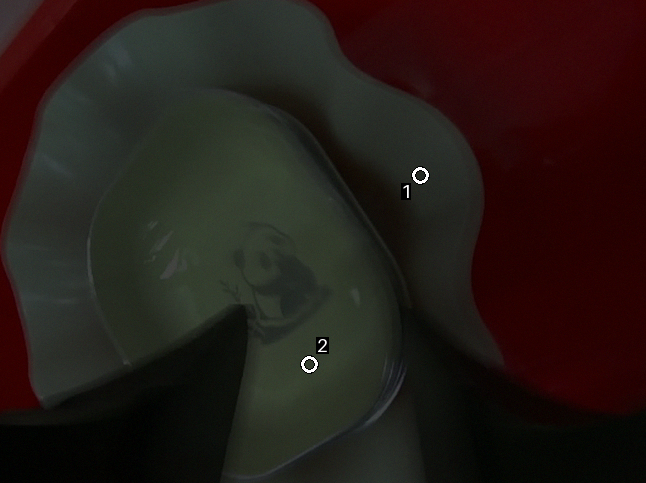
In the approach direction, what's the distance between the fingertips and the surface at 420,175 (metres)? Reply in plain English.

Roughly 0.034 m ahead of the tips.

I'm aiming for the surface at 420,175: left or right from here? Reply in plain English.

My answer: right.

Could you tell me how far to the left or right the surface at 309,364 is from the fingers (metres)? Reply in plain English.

Estimate: 0.008 m to the left.

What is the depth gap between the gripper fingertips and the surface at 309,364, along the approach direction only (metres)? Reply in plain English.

About 0.009 m.

